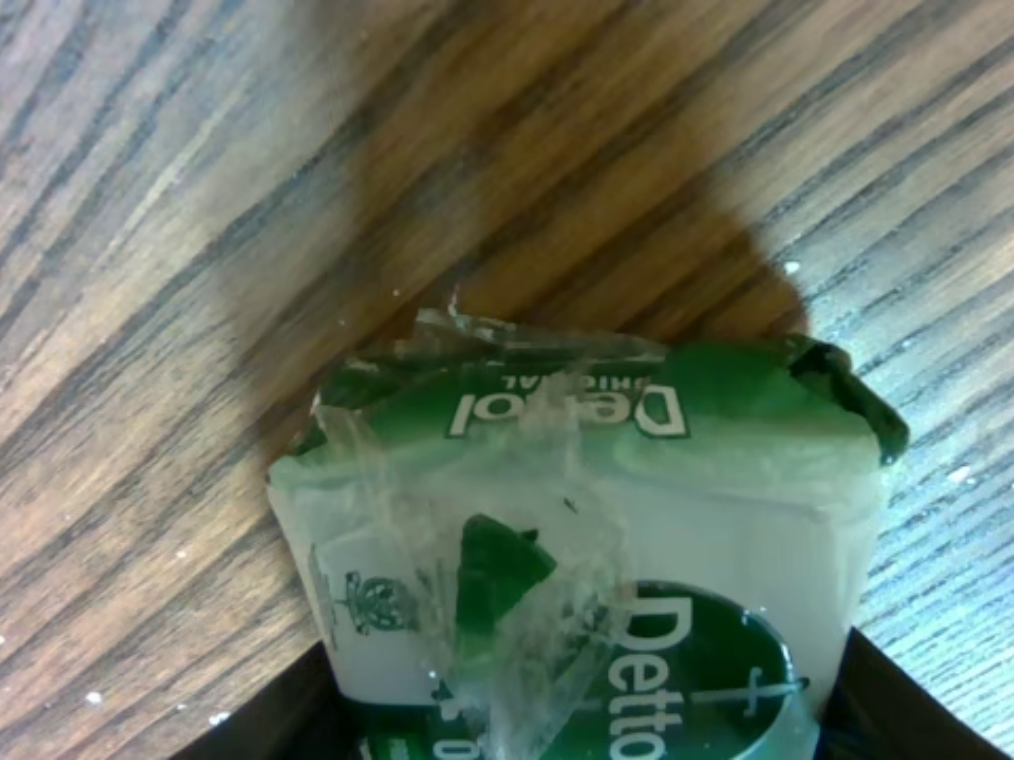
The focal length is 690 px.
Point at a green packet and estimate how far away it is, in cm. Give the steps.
Position in the image: (577, 505)
Opposite edges: (283, 528), (867, 565)
Apparent size = sqrt((867 - 283)^2 + (565 - 528)^2) = 585 px
Real size ≈ 5.1 cm
Distance = focal length * real size / apparent size = 690 * 5.1 / 585 = 6.0 cm
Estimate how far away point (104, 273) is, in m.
0.07
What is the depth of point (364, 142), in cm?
6.8
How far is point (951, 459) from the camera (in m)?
0.09
